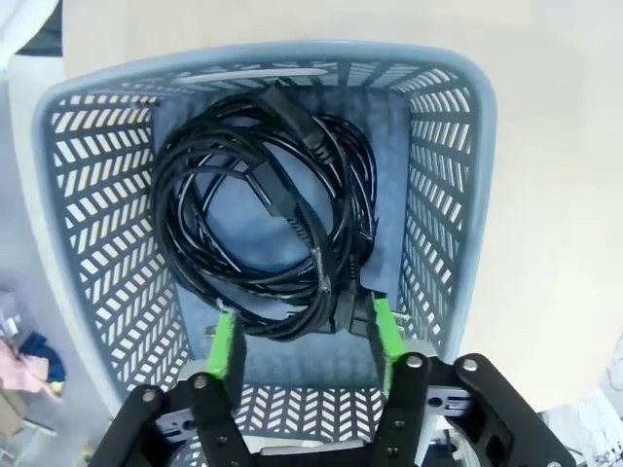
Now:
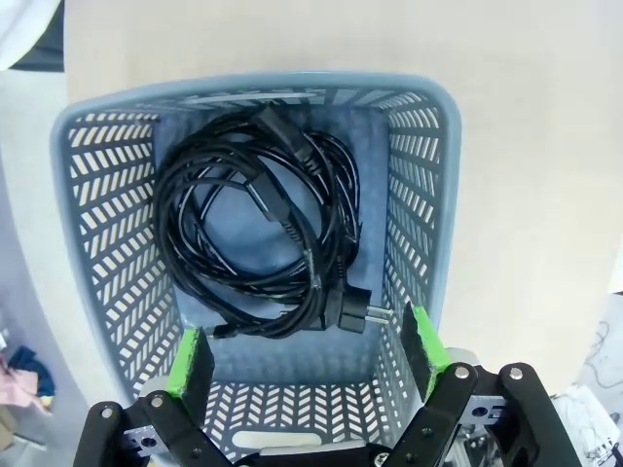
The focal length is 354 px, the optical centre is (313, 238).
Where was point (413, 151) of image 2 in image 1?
[438, 139]
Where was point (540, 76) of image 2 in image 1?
[573, 64]
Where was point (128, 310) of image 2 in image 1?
[122, 308]
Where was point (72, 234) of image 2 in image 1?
[56, 228]
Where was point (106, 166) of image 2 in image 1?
[97, 153]
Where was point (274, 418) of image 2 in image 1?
[279, 423]
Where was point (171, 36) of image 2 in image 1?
[173, 14]
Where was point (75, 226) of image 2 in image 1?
[59, 218]
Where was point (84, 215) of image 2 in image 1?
[70, 207]
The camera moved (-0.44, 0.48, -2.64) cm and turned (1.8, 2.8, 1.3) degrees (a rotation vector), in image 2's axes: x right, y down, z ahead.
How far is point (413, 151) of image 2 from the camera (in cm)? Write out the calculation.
In image 1: (438, 139)
Lens distortion: too large to triangulate
Estimated depth ≈ 21.5 cm
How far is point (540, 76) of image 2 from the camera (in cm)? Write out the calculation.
In image 1: (573, 64)
Lens distortion: too large to triangulate
Estimated depth ≈ 25.3 cm
